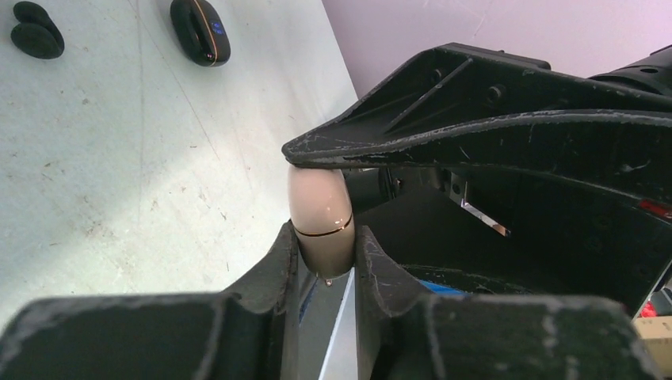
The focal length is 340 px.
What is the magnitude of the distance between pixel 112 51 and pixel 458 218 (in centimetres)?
22.8

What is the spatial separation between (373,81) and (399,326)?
2.277ft

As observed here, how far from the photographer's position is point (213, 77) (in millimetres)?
293

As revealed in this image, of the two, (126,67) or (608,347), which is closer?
(608,347)

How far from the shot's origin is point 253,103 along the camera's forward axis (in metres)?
0.340

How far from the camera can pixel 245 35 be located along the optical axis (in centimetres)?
35.1

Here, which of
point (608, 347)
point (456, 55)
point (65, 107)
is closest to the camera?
point (608, 347)

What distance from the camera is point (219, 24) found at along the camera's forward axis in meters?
0.280

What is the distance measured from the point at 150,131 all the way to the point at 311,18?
39.5 cm

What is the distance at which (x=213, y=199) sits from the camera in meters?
0.264

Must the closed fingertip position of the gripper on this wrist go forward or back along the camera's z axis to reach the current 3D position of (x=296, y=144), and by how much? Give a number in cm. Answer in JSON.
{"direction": "back", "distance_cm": 1.9}

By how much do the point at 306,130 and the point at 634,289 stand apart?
0.370 m

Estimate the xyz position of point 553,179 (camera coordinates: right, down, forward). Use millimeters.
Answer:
(65, -3, 102)

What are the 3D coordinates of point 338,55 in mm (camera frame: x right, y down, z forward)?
(0, -248, 621)

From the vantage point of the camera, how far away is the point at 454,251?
0.146 metres

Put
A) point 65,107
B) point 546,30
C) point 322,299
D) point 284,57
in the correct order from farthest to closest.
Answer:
1. point 546,30
2. point 284,57
3. point 322,299
4. point 65,107

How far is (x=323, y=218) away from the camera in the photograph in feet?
0.378

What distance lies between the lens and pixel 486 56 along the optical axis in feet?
0.409

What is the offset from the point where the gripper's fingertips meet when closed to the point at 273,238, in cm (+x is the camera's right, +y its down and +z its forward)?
(-5.9, 2.8, 17.5)

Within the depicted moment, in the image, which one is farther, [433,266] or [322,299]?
[322,299]

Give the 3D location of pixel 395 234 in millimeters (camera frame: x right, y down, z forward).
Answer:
(26, 20, 157)

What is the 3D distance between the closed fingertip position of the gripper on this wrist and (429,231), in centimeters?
4.4

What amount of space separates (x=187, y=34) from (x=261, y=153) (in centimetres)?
12.1

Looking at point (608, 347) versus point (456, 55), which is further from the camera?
point (456, 55)

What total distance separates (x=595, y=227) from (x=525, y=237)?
0.030 meters

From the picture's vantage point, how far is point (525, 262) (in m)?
0.139

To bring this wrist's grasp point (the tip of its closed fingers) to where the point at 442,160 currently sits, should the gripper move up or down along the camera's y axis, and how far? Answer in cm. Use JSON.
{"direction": "up", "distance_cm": 2.8}
